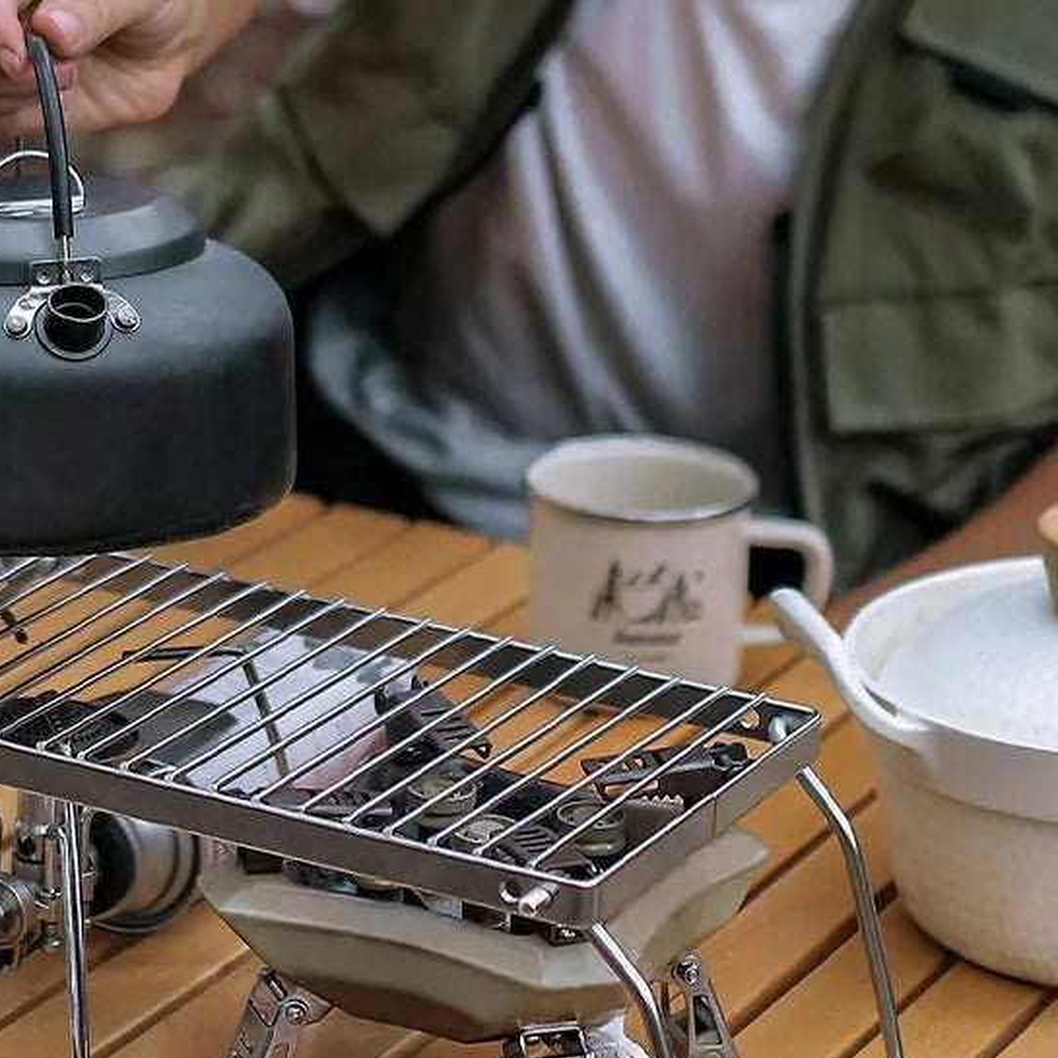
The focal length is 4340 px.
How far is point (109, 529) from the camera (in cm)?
130.3
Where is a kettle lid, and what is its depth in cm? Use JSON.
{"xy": [26, 230], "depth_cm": 129.8}
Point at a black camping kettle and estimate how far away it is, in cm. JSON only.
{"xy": [43, 369], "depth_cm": 128.1}
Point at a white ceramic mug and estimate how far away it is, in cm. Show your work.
Position in the image: (655, 554)
Opposite edges: (530, 515), (826, 600)
Apparent size = √((826 − 530)² + (600 − 515)²) = 308 px
Actual size ≈ 11.5 cm
Distance = focal length × actual size / apparent size = 4340 × 11.5 / 308 = 162.0 cm
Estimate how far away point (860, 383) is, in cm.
191.1
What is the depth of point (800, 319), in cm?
192.2
